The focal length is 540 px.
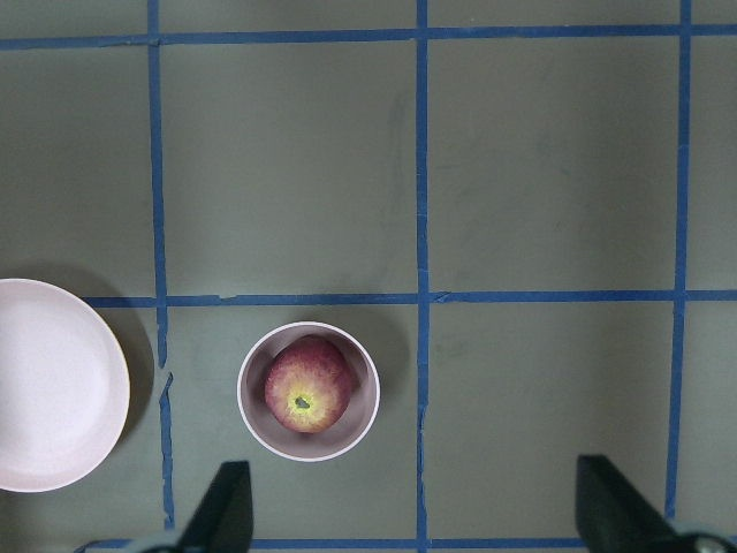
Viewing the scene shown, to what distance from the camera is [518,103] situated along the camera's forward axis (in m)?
0.480

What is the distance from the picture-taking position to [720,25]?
0.471 metres

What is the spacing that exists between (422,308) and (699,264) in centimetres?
25.6

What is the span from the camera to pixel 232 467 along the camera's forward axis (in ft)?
0.468

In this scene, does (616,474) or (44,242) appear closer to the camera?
(616,474)

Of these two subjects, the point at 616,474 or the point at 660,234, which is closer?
the point at 616,474

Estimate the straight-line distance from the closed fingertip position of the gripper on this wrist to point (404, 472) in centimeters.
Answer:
36.9

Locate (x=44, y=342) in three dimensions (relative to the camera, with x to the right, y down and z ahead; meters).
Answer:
(-0.302, 0.060, 0.495)

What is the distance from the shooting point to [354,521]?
1.674 feet

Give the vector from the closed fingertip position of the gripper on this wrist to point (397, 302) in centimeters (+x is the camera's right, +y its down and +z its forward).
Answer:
(1.4, -3.6, 33.5)

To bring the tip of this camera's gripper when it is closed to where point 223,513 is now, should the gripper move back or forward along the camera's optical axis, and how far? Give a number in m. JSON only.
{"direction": "back", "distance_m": 0.041}

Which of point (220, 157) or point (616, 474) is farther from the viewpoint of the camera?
point (220, 157)

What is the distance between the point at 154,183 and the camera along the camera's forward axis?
490 millimetres

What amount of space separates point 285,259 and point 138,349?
16.1 cm

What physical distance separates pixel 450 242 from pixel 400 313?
8.1 centimetres

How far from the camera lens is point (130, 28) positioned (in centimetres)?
48.0

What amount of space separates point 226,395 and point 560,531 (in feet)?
1.122

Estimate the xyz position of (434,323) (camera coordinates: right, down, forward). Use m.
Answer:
(0.060, 0.041, 0.496)

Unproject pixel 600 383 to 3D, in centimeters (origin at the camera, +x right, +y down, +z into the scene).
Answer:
(21.4, 9.7, 49.6)

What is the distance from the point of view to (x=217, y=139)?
486mm

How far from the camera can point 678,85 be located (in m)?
0.476

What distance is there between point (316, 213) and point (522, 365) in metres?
0.237

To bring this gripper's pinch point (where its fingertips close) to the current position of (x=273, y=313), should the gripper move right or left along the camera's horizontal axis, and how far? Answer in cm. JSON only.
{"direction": "left", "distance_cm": 10.2}

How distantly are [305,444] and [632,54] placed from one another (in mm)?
451

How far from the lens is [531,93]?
1.571ft
